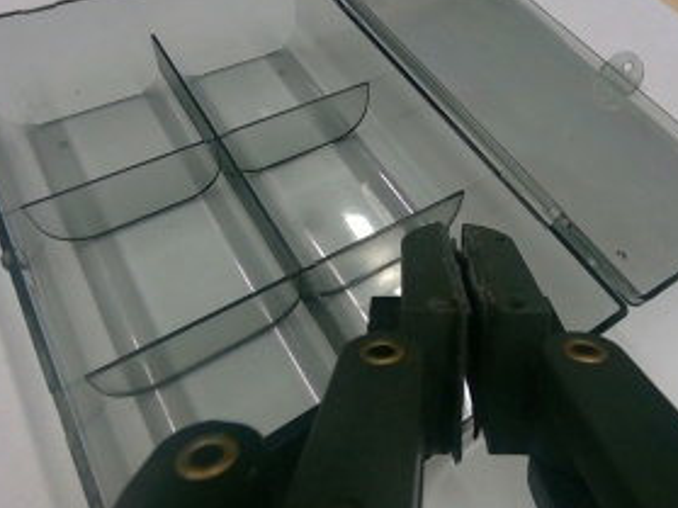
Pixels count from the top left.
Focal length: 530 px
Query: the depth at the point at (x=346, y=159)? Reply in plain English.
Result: The point at (x=346, y=159) has a depth from the camera of 20.6cm.
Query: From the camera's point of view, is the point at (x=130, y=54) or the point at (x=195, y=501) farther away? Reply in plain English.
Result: Between the point at (x=195, y=501) and the point at (x=130, y=54), the one lying at greater depth is the point at (x=130, y=54).
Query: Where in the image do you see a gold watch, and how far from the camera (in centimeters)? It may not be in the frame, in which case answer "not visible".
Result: not visible
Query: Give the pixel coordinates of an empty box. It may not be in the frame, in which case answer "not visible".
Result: (x=139, y=239)
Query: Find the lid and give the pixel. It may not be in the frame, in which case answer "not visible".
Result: (x=550, y=117)
